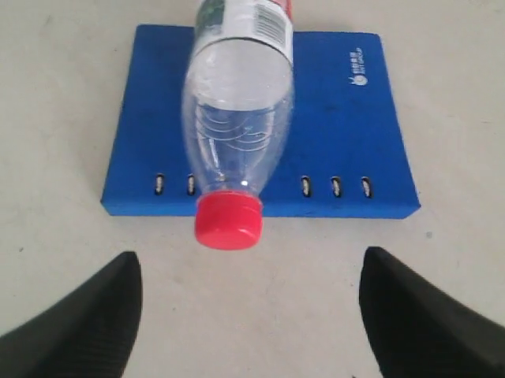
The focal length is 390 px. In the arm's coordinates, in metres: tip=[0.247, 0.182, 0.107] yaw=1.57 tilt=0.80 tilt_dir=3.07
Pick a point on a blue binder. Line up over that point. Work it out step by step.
Blue binder: at (331, 118)
Where the gripper would land: (232, 315)
Gap right in the image ~ 0.061 m
Gap up in the image ~ 0.125 m
Image right, in the arm's axes = (cos(yaw), sin(yaw)) = (cos(1.57), sin(1.57)) = (0.001, 1.000)
Image up, in the arm's axes = (-sin(yaw), cos(yaw)) = (-1.000, 0.001)
Move = gap right * image right + gap up * image up = 0.061 * (0.001, 1.000) + 0.125 * (-1.000, 0.001) = (-0.125, 0.061) m
Target = tip + move = (0.247, 0.182) + (-0.125, 0.061) = (0.122, 0.243) m
Distance to move = sqrt((-0.125)**2 + 0.061**2) = 0.139 m
Lined up to begin with (within 0.02 m)? 0.139 >= 0.02, so no
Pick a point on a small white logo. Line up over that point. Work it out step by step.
Small white logo: at (357, 68)
Where the gripper would land: (232, 315)
Gap right in the image ~ 0.084 m
Gap up in the image ~ 0.171 m
Image right, in the arm's axes = (cos(yaw), sin(yaw)) = (cos(1.57), sin(1.57)) = (0.001, 1.000)
Image up, in the arm's axes = (-sin(yaw), cos(yaw)) = (-1.000, 0.001)
Move = gap right * image right + gap up * image up = 0.084 * (0.001, 1.000) + 0.171 * (-1.000, 0.001) = (-0.171, 0.084) m
Target = tip + move = (0.247, 0.182) + (-0.171, 0.084) = (0.076, 0.266) m
Distance to move = sqrt((-0.171)**2 + 0.084**2) = 0.191 m
Lined up to begin with (within 0.02 m)? 0.191 >= 0.02, so no
